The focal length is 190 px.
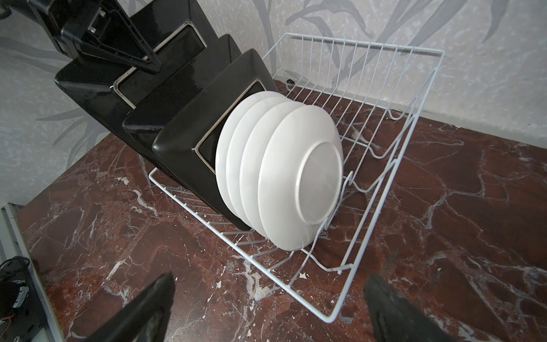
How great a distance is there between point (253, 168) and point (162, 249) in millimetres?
286

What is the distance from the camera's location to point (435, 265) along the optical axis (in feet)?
0.931

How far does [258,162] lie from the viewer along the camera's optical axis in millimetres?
228

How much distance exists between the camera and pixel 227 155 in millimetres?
246

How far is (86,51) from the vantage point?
20.7 cm

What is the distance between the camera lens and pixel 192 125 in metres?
0.237

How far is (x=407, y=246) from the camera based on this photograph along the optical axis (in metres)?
0.303

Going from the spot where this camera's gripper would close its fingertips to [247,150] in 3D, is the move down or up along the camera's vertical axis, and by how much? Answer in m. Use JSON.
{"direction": "up", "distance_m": 0.076}

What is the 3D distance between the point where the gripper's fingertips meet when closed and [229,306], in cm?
27.1

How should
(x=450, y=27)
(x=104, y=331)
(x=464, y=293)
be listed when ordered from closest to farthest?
(x=104, y=331)
(x=464, y=293)
(x=450, y=27)

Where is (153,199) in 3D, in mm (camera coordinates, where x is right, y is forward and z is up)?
(-264, 451, -58)

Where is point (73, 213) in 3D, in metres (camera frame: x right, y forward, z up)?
(-0.482, 0.480, -0.094)

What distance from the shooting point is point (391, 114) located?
42.8cm

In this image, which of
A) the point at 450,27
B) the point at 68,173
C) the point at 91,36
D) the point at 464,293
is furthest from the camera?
the point at 68,173

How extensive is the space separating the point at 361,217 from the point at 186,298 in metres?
0.330

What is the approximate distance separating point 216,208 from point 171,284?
195 millimetres

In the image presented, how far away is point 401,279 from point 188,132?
356mm

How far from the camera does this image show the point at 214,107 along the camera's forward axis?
0.818 ft

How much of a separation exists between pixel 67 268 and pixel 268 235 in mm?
467

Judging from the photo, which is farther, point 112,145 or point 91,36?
point 112,145

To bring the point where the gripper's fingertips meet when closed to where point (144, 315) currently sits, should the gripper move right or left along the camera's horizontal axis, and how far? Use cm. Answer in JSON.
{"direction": "left", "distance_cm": 4.5}

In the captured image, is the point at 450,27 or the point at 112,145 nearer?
the point at 450,27

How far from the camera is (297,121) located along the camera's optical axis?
240 mm

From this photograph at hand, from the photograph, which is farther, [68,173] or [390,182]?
[68,173]

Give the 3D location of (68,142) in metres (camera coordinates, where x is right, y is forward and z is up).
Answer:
(-0.620, 0.602, 0.088)

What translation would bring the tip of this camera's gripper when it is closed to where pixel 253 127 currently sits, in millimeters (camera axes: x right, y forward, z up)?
(-16, 151, 104)

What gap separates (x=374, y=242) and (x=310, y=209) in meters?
0.144
